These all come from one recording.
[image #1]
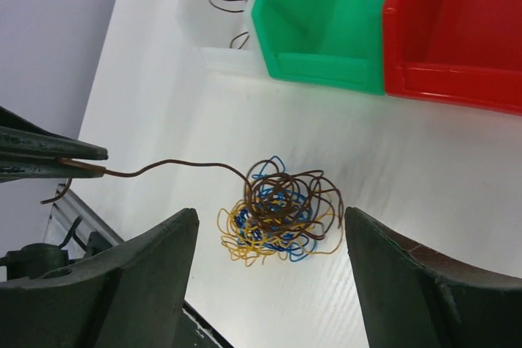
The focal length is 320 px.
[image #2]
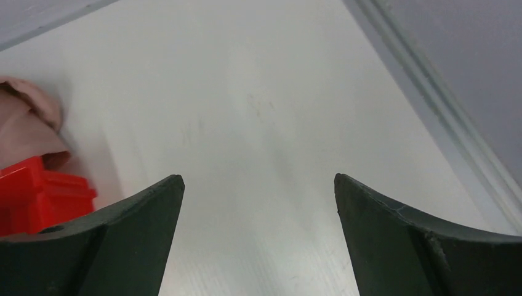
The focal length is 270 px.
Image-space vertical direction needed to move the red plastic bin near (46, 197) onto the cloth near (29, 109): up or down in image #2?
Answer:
up
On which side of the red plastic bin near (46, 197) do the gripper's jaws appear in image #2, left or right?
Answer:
right
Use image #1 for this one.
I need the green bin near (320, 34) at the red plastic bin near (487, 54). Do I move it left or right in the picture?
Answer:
right
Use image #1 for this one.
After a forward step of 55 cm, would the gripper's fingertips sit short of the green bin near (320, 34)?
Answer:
no
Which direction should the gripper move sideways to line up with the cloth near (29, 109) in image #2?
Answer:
left
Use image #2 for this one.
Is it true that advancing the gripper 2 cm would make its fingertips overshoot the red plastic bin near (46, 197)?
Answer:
no
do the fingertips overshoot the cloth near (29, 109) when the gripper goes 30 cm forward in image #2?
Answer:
yes
